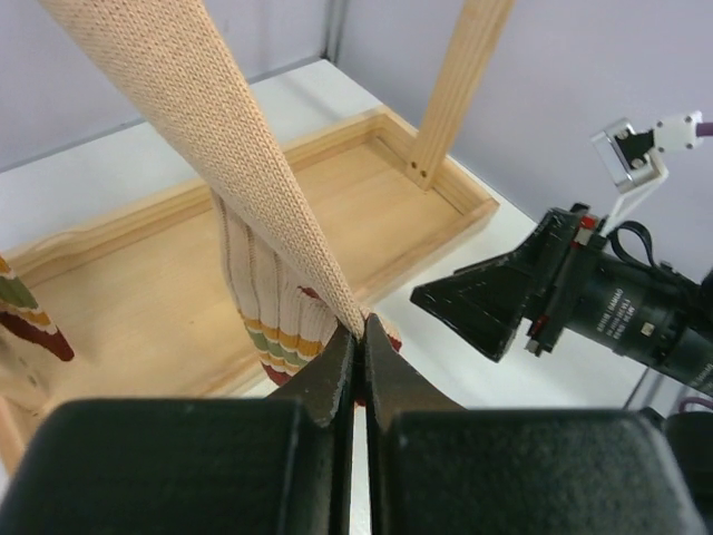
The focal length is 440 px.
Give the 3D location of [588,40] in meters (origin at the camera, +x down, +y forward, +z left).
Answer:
(-0.284, 0.536, -0.281)

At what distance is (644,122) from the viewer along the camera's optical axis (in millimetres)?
539

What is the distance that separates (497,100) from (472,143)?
8.4cm

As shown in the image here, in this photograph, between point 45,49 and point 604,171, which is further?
point 604,171

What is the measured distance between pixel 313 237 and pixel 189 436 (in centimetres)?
10.2

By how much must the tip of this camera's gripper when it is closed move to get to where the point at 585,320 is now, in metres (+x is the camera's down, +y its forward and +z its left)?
(0.014, 0.125, -0.143)

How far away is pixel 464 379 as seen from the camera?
0.49 metres

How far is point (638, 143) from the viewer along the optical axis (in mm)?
252

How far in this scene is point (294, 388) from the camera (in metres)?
0.09

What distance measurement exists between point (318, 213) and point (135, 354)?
0.27 meters

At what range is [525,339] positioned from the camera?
1.743ft

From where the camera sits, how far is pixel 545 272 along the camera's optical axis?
256mm

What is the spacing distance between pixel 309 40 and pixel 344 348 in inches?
31.41

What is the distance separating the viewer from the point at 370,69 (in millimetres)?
799

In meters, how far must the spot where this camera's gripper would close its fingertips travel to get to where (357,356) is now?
0.03

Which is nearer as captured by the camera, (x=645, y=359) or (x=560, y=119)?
(x=645, y=359)

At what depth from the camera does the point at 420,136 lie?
23.27 inches

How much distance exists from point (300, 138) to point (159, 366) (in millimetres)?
335

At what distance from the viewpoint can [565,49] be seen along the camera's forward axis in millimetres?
559

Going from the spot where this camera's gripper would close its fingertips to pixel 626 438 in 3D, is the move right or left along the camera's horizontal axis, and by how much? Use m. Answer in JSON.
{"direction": "right", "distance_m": 0.022}

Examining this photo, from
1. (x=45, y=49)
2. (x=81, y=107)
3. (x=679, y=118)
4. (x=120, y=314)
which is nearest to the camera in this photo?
(x=679, y=118)

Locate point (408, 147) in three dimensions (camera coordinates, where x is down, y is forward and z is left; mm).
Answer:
(-179, 642, -67)

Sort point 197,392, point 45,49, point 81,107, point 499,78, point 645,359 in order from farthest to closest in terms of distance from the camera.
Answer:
1. point 499,78
2. point 81,107
3. point 45,49
4. point 197,392
5. point 645,359

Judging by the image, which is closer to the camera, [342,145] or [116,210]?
[116,210]

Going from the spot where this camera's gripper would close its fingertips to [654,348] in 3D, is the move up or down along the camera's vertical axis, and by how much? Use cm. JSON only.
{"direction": "down", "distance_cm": 2.9}

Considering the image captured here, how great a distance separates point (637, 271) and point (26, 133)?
674 mm

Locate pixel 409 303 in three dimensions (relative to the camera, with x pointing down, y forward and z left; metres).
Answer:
(0.041, 0.529, -0.056)
